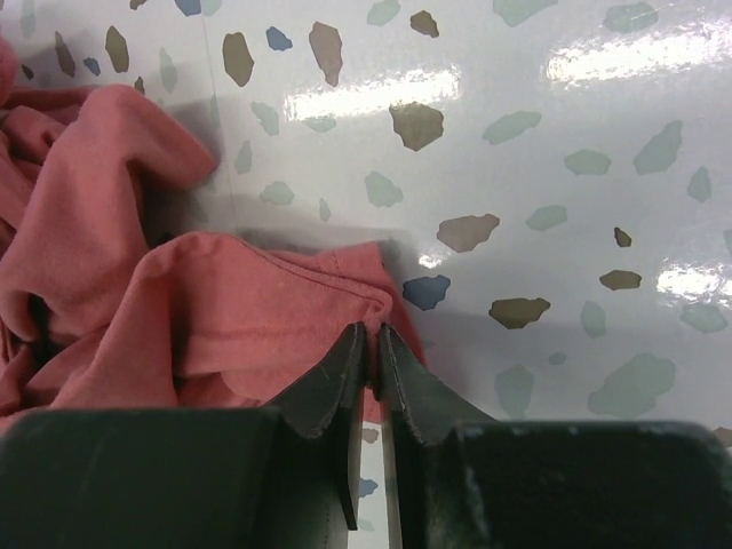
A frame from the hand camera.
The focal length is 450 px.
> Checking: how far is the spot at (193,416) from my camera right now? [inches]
It's about 1.3 inches away.
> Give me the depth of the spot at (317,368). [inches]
Approximately 4.0 inches.
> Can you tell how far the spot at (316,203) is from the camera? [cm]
That's 17.1 centimetres.
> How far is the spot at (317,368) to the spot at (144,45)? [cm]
Approximately 17.1 centimetres.
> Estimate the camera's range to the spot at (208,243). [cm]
Depth: 15.7 centimetres.
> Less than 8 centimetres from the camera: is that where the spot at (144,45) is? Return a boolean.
false
